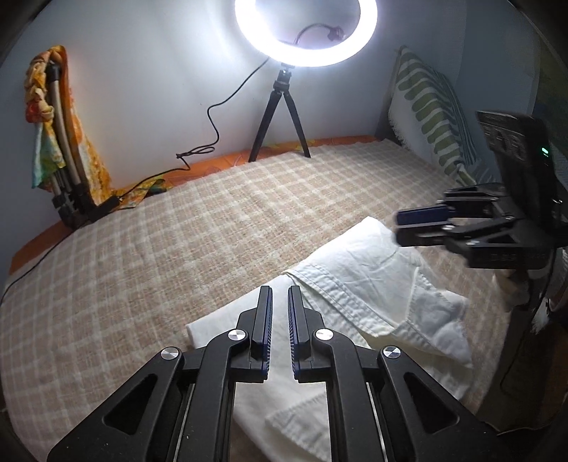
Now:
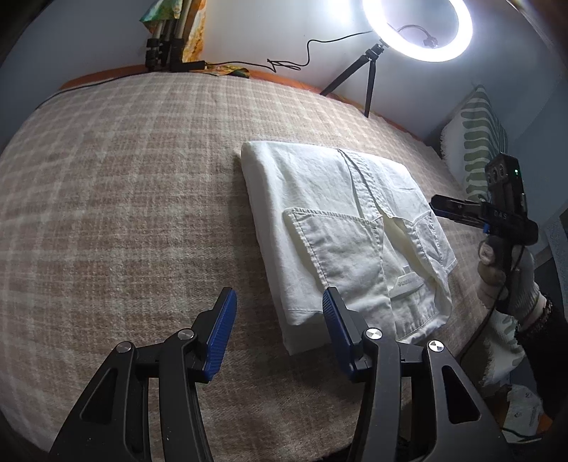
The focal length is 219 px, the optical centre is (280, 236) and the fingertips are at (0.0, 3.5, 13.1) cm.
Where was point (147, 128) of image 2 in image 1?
[96, 330]
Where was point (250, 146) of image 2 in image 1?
[190, 333]
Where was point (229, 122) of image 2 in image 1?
[164, 286]
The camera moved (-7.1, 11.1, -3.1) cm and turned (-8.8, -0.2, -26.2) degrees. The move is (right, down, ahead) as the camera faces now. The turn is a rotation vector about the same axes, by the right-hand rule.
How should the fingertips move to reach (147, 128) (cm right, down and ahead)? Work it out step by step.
Same point in image 1: (96, 330)
Lens distortion: too large to triangulate
Depth by eye ≈ 20.5 cm
Right of the camera ≈ -16.2 cm
Down from the camera ≈ -13.1 cm
Offset = (right, down, depth) − fingertips = (-16.2, -13.1, 20.5) − (0.0, 3.5, 13.1) = (-16.2, -16.6, 7.4) cm
If I closed now, would that point be between the fingertips? no
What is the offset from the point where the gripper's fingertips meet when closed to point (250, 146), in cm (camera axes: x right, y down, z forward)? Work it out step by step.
Same point in image 1: (190, 333)
Lens distortion: too large to triangulate
Depth by eye ≈ 21.0 cm
Right of the camera ≈ -3.1 cm
Down from the camera ≈ -9.2 cm
Offset = (right, down, depth) − fingertips = (-3.1, -9.2, 21.0) − (0.0, 3.5, 13.1) = (-3.1, -12.7, 7.9) cm
If I closed now, would that point be between the fingertips? no
